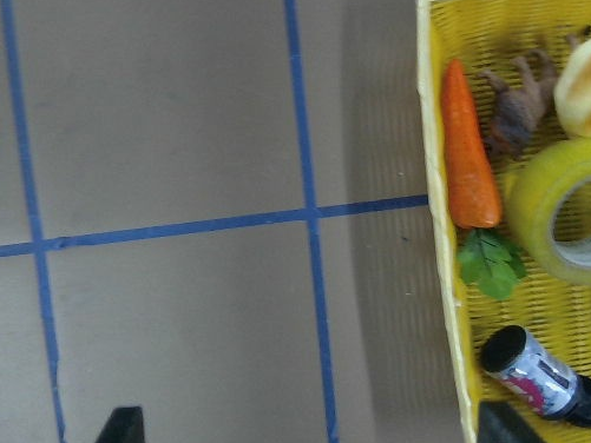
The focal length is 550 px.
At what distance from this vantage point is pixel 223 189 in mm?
471

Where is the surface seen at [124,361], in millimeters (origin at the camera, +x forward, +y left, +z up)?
(477, 151, -124)

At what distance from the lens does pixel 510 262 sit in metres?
0.458

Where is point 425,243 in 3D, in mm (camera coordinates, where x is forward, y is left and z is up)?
(489, -115, -19)

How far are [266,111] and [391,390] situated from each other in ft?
0.899

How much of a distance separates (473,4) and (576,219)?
0.691 feet

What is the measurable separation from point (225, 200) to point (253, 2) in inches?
6.68

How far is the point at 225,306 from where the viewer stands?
480mm

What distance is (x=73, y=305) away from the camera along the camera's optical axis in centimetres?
46.9

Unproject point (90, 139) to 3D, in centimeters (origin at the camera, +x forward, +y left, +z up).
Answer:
(45.7, 17.5, 7.0)

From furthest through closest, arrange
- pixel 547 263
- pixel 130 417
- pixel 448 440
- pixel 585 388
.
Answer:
pixel 448 440 > pixel 585 388 > pixel 547 263 > pixel 130 417

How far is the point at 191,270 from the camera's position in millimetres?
475

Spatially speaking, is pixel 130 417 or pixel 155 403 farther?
pixel 155 403

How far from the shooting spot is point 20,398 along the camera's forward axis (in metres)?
0.473

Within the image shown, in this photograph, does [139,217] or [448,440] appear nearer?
[139,217]

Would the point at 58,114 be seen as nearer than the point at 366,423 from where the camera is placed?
Yes

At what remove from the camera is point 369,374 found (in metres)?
0.496

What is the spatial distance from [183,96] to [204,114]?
0.024m

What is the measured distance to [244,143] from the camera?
0.468 m

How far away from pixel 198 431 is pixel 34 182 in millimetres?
263

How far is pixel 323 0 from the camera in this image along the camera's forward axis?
1.519ft

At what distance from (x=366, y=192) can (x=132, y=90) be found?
0.219 m

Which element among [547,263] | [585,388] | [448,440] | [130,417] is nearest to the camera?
[130,417]
